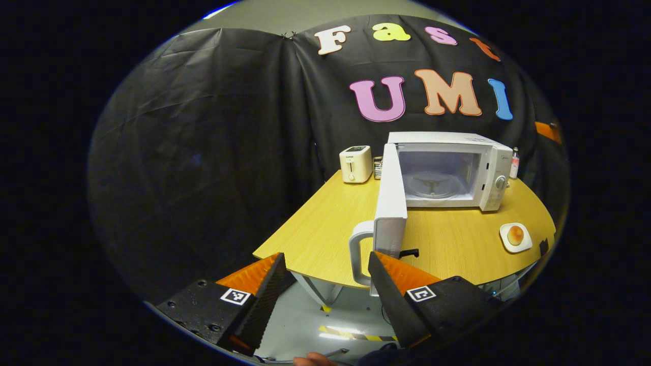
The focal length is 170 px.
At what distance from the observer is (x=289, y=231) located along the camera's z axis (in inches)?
18.74

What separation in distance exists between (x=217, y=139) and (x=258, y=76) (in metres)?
0.427

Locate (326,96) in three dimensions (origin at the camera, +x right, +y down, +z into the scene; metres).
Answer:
(0.007, -0.575, 0.793)

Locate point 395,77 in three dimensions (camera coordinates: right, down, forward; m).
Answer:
(0.359, -0.634, 0.597)

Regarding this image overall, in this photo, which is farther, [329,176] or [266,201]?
[329,176]

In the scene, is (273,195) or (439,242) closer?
(439,242)

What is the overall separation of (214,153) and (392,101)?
84.5cm

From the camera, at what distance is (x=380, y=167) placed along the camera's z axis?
0.652 metres

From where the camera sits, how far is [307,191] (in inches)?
38.19

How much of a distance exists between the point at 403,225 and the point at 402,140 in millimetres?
333

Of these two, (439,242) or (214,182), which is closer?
(439,242)

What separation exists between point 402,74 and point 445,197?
0.710m

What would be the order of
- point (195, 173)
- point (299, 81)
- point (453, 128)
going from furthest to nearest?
point (299, 81), point (453, 128), point (195, 173)

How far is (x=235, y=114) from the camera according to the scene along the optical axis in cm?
51.8

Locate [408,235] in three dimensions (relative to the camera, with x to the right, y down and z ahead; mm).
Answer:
(220, 151, 375)

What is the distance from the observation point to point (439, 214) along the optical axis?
1.328ft

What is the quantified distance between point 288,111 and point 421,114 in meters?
0.706

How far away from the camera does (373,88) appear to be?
677mm

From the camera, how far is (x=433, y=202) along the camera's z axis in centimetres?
42.5

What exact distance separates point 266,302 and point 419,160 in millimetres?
603

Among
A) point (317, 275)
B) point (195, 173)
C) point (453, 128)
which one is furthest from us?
point (453, 128)

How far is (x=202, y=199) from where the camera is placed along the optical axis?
43.8cm

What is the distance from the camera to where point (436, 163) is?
19.08 inches
